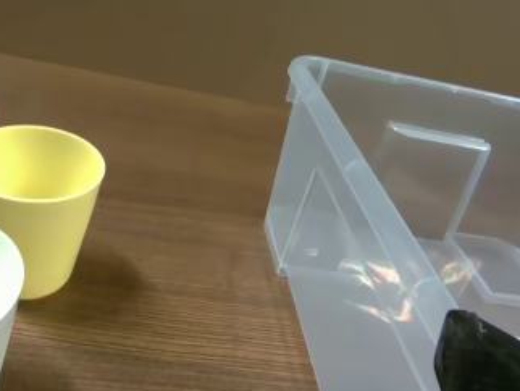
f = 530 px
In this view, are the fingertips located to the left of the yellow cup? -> No.
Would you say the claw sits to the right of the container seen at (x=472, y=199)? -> No.
